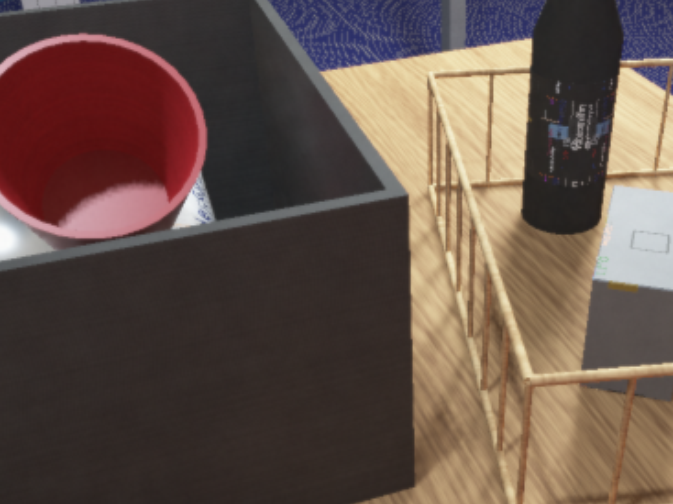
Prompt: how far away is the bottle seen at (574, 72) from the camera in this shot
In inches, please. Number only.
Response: 22.8

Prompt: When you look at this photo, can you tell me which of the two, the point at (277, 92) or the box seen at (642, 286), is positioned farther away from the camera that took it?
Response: point at (277, 92)

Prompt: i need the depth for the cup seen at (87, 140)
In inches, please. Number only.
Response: 17.4

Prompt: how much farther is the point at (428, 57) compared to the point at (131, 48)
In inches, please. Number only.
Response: 22.1

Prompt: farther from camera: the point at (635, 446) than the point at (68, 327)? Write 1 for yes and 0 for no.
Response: 1

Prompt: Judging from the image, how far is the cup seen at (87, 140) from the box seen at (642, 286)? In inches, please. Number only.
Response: 11.2

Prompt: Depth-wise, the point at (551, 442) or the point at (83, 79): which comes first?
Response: point at (83, 79)

